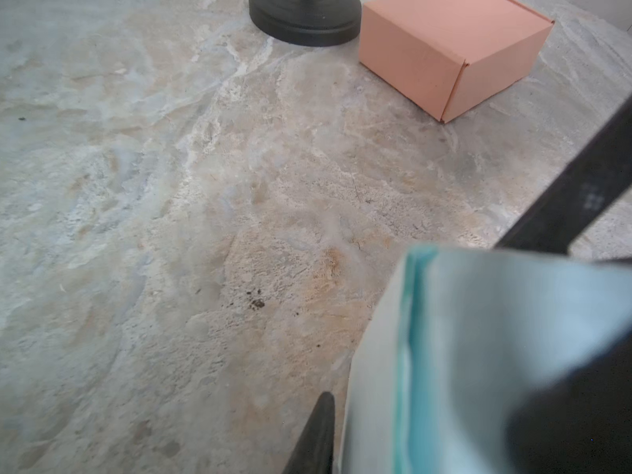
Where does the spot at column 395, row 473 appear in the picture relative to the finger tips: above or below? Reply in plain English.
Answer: The spot at column 395, row 473 appears below the finger tips in the picture.
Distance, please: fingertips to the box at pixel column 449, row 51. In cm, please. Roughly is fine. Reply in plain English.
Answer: Straight-line range from the fingertips to the box at pixel column 449, row 51: 22 cm.
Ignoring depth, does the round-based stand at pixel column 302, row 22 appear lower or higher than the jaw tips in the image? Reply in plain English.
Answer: The round-based stand at pixel column 302, row 22 is higher in the image.
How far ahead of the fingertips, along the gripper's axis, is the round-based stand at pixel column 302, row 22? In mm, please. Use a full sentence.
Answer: The fingertips would come level with the round-based stand at pixel column 302, row 22 after a forward move of 245 mm.
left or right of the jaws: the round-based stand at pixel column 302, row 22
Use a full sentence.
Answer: The round-based stand at pixel column 302, row 22 is positioned to the gripper's left.
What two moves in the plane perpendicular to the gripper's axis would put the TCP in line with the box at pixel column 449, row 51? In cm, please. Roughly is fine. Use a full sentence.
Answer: In the tool frame, pointing the fingers straight at the box at pixel column 449, row 51 calls for a shift of 7 cm right and 12 cm up.
